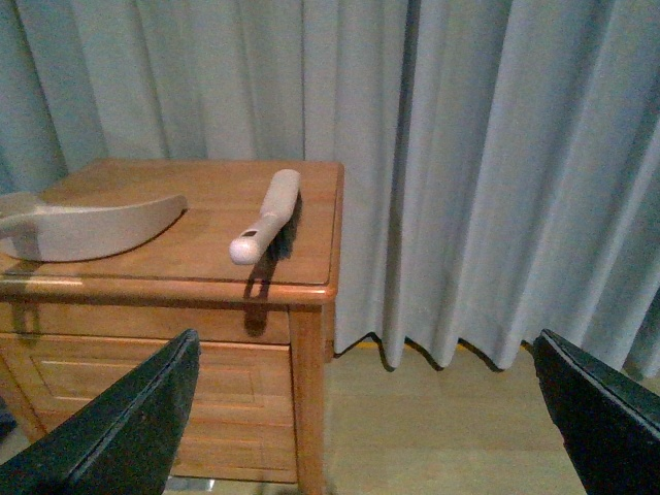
lens-to-point at 192,348 distance: 9.6 cm
the point at 234,382 depth beyond the point at 69,266: 6.8 cm
depth order the point at 469,299 vs the beige hand brush seen at 266,217 - farther: the point at 469,299
